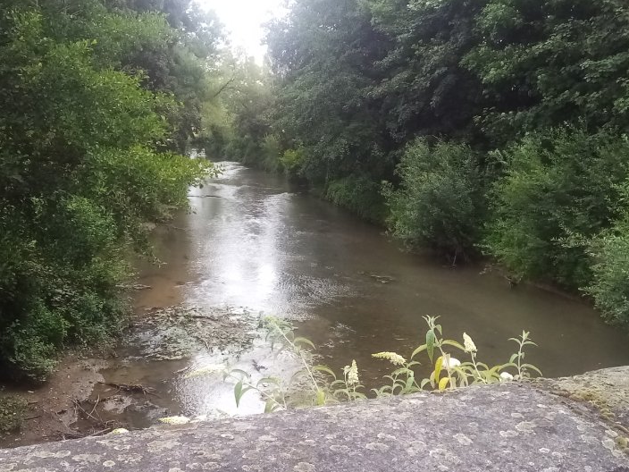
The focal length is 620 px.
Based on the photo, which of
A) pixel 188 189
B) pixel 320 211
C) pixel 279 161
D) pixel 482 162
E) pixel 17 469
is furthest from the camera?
pixel 279 161

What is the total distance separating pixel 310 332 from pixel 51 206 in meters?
5.47

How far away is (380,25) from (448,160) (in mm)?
6310

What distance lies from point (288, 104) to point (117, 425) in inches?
839

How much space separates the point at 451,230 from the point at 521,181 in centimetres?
282

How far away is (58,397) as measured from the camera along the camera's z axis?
8.11 metres

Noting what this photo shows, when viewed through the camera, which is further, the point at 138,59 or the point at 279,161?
the point at 279,161

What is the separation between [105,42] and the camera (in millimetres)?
8577

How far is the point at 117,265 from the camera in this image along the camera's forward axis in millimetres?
11096

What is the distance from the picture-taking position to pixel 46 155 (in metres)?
7.01

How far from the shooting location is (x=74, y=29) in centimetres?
790

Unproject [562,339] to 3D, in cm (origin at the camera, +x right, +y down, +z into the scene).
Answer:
(415, 175, 1100)

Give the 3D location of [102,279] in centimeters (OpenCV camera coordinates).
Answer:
(-375, 77, 1062)

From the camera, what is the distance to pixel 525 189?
45.5 ft

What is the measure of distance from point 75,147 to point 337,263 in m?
10.1

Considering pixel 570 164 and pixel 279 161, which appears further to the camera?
pixel 279 161

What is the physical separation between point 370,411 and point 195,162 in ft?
32.7

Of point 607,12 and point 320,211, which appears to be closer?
point 607,12

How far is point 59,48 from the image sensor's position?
7.00m

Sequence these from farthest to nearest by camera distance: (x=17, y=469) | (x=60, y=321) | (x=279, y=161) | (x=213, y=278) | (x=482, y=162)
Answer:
1. (x=279, y=161)
2. (x=482, y=162)
3. (x=213, y=278)
4. (x=60, y=321)
5. (x=17, y=469)

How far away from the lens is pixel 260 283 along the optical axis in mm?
14119

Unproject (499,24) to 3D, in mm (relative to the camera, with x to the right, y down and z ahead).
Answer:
(4516, -5231, 15936)

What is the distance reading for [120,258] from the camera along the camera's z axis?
37.9 feet
